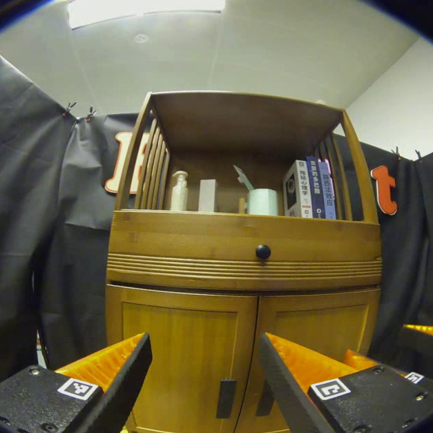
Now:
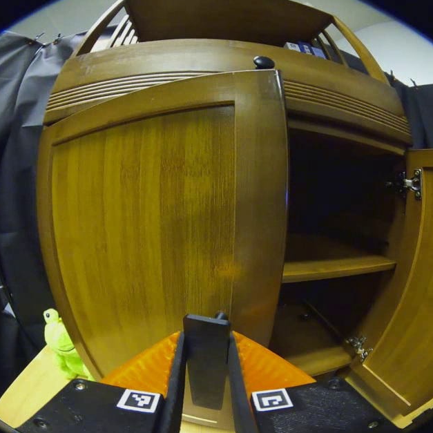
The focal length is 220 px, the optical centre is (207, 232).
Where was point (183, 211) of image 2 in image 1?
[203, 362]
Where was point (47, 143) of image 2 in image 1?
[117, 299]
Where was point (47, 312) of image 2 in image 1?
hidden
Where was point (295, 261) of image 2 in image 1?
hidden
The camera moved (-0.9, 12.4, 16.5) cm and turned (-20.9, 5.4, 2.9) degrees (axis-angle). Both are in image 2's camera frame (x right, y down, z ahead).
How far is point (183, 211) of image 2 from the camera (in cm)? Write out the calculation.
Same point in image 1: (203, 362)
Lens distortion: too large to triangulate
Depth by eye ≈ 16.6 cm
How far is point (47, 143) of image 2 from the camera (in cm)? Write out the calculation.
Same point in image 1: (117, 299)
Lens distortion: too large to triangulate
Depth by eye ≈ 18.6 cm
